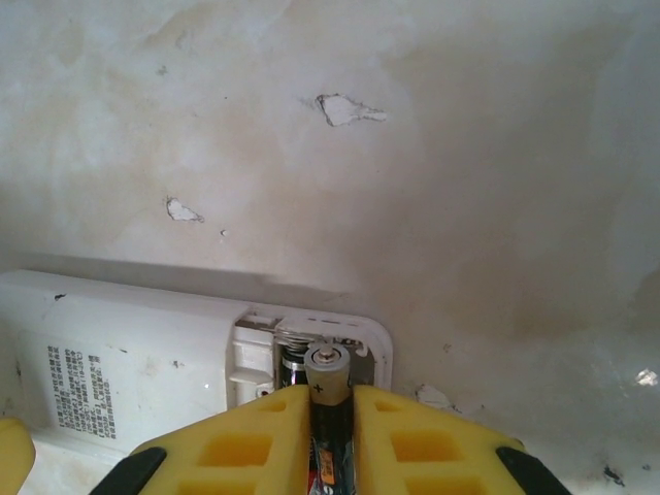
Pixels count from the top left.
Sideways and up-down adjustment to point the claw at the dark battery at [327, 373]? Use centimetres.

0.1 cm left and 1.2 cm up.

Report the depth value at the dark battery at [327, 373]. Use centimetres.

~8.5 cm.

